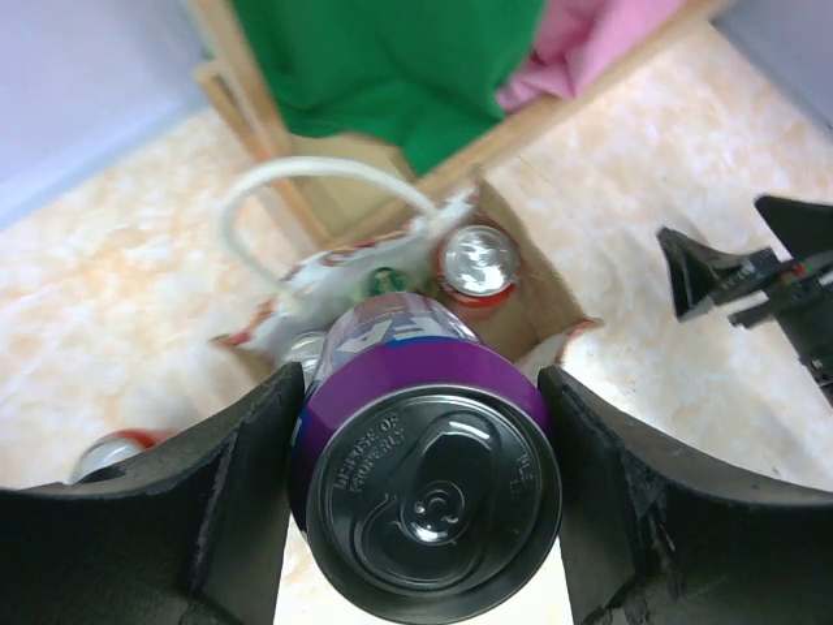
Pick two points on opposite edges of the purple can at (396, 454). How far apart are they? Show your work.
Physical size ≈ 5.8 cm
Endpoints: (299, 422), (559, 509)
Size in the image = √((559 − 299)² + (509 − 422)²) = 274 px
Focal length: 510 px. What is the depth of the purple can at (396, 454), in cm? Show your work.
Distance = focal length × physical size / size in the image = 510 × 5.8 / 274 = 10.8 cm
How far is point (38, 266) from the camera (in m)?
0.49
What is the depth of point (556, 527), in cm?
10.7
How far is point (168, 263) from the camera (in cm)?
49.0
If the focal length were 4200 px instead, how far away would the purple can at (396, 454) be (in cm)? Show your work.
Distance = focal length × physical size / size in the image = 4200 × 5.8 / 274 = 88.9 cm
